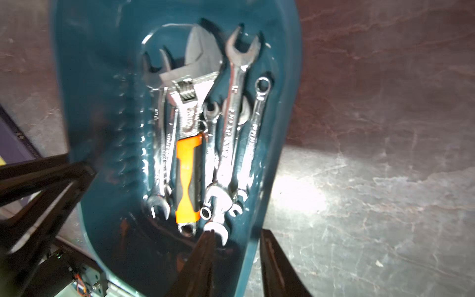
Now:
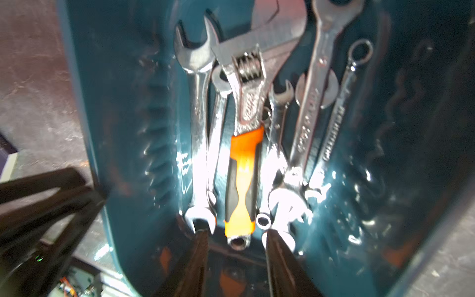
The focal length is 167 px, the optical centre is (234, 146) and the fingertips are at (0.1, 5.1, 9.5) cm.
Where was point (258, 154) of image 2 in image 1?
[198, 156]
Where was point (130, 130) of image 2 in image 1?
[108, 128]
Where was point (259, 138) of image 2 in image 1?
[196, 143]
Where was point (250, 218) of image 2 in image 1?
[193, 209]
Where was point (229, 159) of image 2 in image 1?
[176, 158]
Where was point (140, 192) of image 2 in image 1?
[112, 175]
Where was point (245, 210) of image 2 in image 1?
[189, 201]
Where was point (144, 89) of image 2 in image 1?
[120, 98]
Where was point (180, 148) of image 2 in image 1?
[145, 146]
